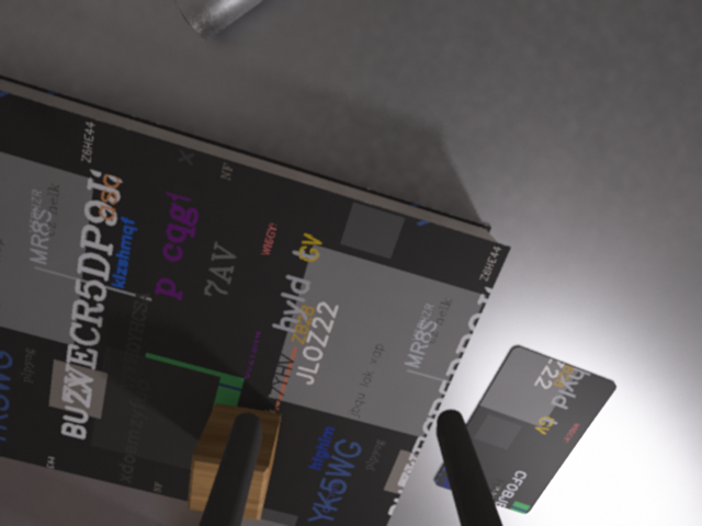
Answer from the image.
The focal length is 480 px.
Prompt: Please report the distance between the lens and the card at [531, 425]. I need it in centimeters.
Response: 22.8 cm, roughly.

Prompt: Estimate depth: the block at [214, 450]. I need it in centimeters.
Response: Its depth is about 16.9 cm.

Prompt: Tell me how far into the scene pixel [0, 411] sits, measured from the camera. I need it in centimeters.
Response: Depth: 19.7 cm.

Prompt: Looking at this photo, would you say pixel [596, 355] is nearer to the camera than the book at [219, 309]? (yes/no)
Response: no

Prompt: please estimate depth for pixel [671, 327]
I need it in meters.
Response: 0.210 m.

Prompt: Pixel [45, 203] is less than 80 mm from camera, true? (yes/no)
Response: no

